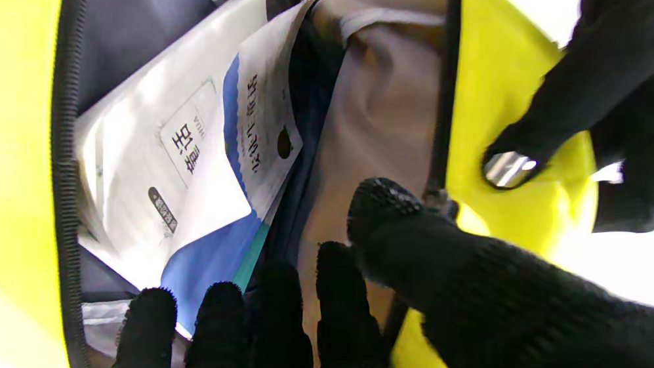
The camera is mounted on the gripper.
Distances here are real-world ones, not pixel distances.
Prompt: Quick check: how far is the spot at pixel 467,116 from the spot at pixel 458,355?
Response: 152mm

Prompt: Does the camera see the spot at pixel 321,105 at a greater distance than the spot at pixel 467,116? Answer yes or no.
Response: yes

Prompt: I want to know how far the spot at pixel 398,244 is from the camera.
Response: 72mm

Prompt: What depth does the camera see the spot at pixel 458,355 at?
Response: 58mm

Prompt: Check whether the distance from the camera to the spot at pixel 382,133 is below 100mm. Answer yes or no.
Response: no

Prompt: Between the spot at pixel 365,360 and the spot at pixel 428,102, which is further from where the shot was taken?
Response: the spot at pixel 428,102

